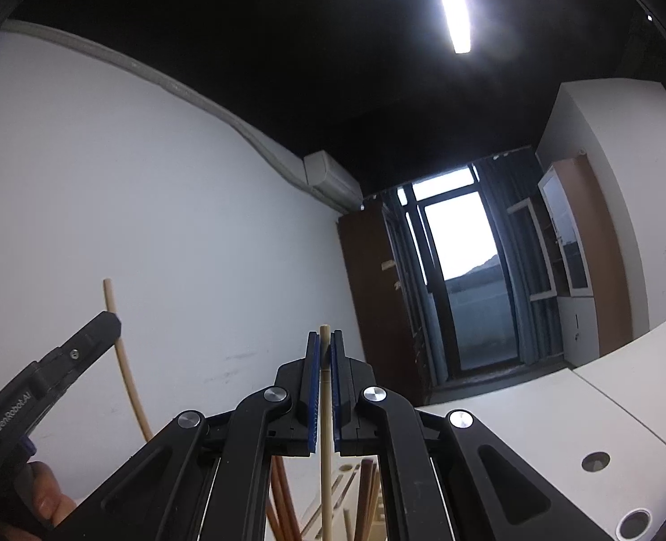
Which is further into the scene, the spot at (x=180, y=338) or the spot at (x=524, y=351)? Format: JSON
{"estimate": "spot at (x=524, y=351)"}

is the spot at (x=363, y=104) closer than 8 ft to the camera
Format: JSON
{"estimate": true}

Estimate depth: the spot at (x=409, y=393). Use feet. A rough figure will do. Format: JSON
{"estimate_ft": 7}

